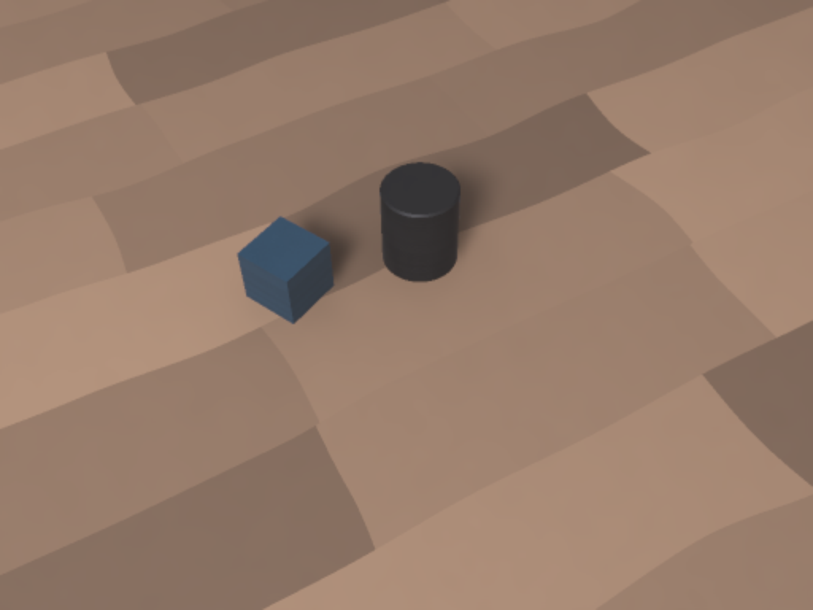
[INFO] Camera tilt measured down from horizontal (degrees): 50
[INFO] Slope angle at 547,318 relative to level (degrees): 0
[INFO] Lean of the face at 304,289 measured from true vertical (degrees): 0
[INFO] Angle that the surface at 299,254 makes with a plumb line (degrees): 89
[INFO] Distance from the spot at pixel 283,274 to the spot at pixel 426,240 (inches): 2.3
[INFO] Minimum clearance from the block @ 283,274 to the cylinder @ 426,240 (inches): 0.9
